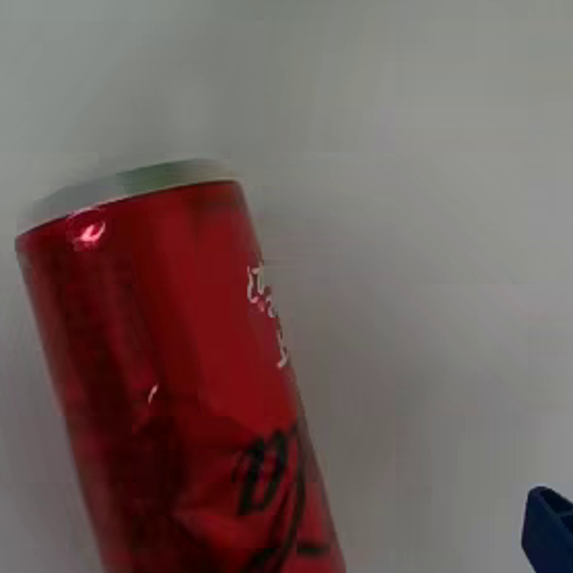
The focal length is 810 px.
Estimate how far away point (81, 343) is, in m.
0.164
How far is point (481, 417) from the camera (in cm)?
22.8
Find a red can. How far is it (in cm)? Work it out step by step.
Location: (188, 423)
Endpoints: (74, 456), (298, 395)
Apparent size = sqrt((298 - 74)^2 + (456 - 395)^2) = 232 px
Real size: about 5.0 cm
Depth = focal length * real size / apparent size = 810 * 5.0 / 232 = 17.5 cm
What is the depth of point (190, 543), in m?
0.160
